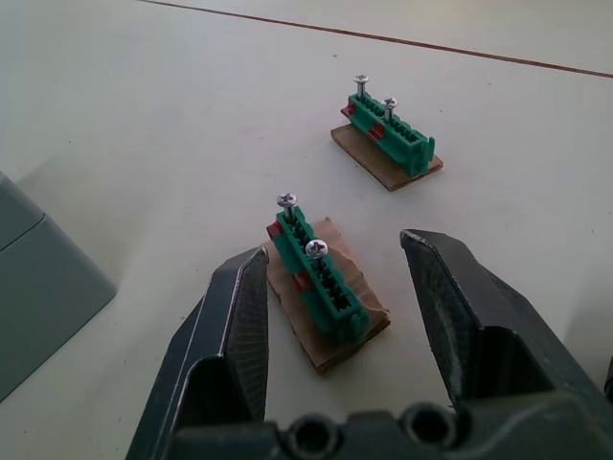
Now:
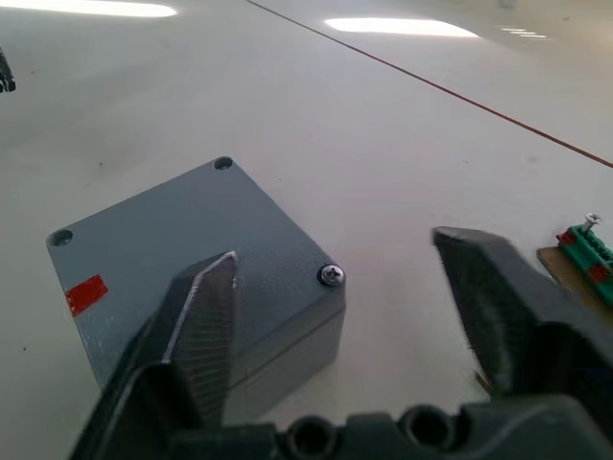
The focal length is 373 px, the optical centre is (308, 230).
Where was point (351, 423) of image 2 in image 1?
on the gripper
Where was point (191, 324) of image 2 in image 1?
on the gripper
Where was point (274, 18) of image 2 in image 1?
out of view
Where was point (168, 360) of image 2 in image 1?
on the gripper
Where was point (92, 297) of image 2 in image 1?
out of view
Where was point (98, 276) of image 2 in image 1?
out of view
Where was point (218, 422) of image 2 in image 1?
on the gripper
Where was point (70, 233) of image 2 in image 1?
out of view
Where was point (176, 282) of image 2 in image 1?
on the gripper
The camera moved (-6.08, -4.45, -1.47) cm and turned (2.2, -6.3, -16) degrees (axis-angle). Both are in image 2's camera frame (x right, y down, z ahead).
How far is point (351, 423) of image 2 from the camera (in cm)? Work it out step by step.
Same point in image 1: it moves with the camera, so can't triangulate
Depth by eye ~ 6.2 cm
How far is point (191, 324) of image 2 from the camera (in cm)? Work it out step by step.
Same point in image 1: it moves with the camera, so can't triangulate
Depth by eye ~ 6.9 cm
